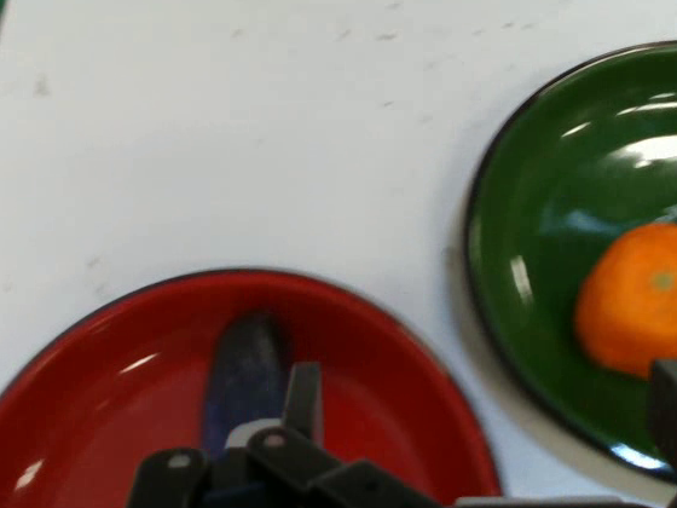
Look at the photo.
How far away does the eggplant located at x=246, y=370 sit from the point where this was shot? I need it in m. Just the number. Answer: 0.322
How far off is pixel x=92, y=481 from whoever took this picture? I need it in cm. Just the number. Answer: 34.8
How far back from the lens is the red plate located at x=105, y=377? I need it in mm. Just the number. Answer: 360
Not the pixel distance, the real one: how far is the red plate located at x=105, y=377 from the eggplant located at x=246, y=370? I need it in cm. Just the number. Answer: 8.3
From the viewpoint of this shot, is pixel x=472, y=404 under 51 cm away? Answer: yes
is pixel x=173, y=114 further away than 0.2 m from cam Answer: yes
